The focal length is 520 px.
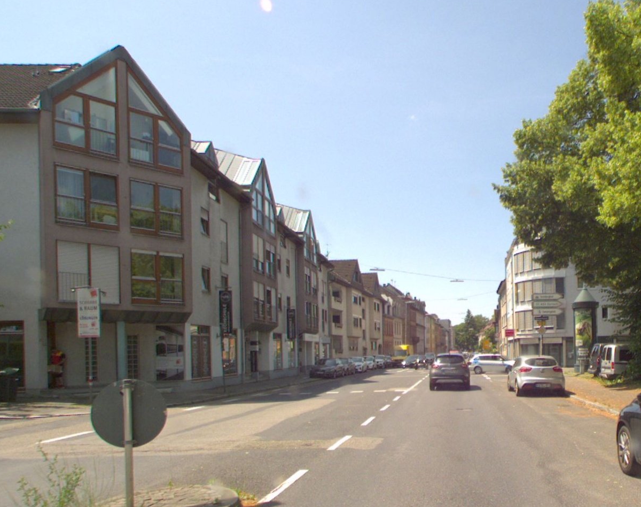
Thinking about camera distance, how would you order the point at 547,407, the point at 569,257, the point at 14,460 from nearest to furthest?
1. the point at 14,460
2. the point at 547,407
3. the point at 569,257

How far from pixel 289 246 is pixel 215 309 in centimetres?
1483

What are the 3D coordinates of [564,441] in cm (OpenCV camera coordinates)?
(408, 307, 776)

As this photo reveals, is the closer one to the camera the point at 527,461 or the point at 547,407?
the point at 527,461

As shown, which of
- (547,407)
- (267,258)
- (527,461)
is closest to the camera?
(527,461)

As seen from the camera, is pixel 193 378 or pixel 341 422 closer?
pixel 341 422

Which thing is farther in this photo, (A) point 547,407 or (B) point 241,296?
(B) point 241,296

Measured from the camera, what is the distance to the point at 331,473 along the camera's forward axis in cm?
661

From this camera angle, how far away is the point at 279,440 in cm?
960

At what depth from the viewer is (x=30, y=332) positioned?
22333 millimetres

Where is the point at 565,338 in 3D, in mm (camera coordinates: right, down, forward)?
(21765, 7120, 42512)

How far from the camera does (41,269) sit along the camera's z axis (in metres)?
22.3

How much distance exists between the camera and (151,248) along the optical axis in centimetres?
2382

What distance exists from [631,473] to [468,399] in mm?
11553

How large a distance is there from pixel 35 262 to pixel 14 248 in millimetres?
910

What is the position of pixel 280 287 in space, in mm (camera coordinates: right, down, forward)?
(-2618, 2498, 39473)

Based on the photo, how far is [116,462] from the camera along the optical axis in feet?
27.9

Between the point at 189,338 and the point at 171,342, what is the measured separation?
72 cm

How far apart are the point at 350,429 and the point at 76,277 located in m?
15.2

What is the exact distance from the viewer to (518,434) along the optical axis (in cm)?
870

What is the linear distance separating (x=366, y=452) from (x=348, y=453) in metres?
0.34

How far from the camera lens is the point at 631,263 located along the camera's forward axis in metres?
17.7

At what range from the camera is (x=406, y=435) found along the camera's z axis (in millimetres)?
9305
